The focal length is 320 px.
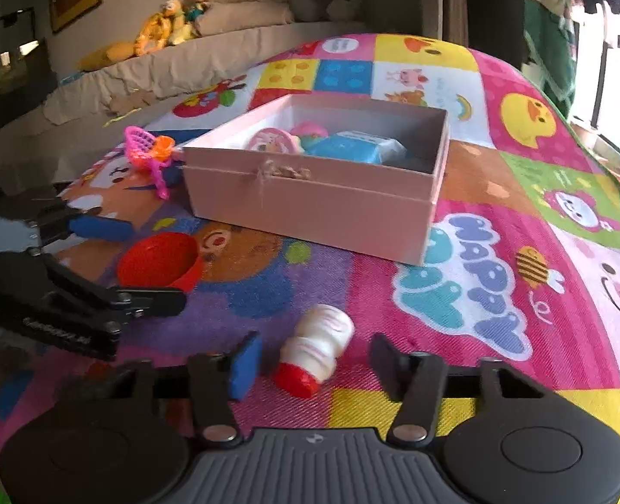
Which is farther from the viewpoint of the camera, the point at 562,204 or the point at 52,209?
the point at 562,204

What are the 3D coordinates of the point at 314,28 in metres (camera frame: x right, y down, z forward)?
(0.017, -0.908, 1.080)

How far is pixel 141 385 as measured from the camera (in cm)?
6.7

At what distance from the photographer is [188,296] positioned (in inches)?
8.11

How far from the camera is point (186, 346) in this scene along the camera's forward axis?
174 millimetres

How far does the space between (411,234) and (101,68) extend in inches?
82.38

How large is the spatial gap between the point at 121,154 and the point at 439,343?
0.517 metres

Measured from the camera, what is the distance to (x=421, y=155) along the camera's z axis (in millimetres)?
348

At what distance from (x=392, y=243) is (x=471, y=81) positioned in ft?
1.510

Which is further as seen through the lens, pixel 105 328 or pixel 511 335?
pixel 511 335

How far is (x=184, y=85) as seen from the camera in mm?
1334

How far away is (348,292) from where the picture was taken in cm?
20.2

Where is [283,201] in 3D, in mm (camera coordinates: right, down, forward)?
(-19, -37, 233)

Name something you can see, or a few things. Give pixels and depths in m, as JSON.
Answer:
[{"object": "small bottle", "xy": [317, 350], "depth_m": 0.127}, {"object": "play mat", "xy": [504, 272], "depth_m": 0.206}]

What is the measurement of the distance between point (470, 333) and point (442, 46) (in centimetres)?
61.6

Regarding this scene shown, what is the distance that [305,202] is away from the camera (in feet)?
0.739

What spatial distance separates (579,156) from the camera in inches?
15.75

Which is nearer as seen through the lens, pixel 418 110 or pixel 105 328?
pixel 105 328
